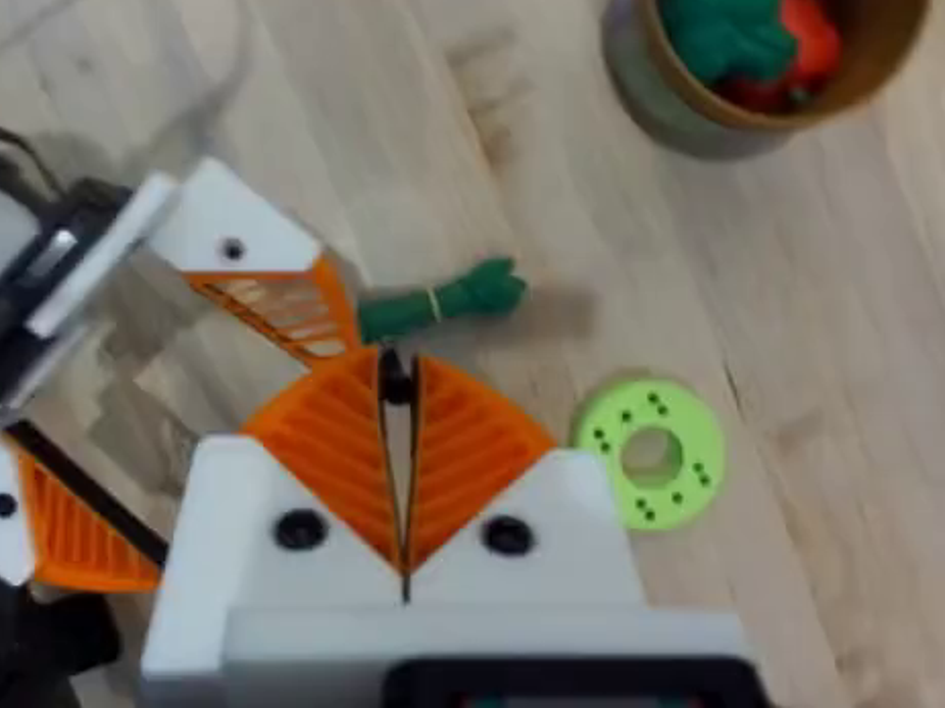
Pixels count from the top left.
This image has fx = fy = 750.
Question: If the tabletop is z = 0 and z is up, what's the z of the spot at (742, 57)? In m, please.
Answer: Around 0.098 m

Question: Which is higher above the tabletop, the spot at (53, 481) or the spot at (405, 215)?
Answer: The spot at (53, 481)

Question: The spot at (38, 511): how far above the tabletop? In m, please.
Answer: Around 0.167 m

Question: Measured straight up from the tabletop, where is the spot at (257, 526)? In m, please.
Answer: Around 0.340 m

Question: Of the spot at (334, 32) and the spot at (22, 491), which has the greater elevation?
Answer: The spot at (22, 491)

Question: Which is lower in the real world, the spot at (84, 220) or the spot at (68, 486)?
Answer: The spot at (68, 486)

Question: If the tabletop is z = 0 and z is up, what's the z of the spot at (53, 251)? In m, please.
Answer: Around 0.193 m

